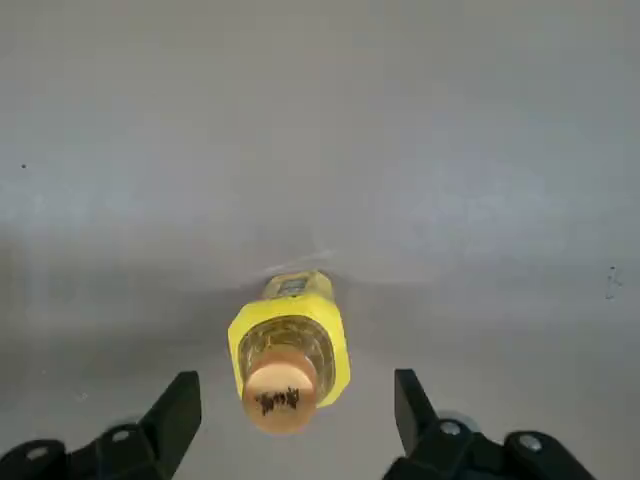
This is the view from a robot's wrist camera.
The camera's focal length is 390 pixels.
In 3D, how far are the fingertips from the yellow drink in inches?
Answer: 0.5 inches
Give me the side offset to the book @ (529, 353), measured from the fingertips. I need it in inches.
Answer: The camera can't see the book from here.
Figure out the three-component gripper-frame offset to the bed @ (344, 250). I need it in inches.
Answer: There isn't a bed in this view.
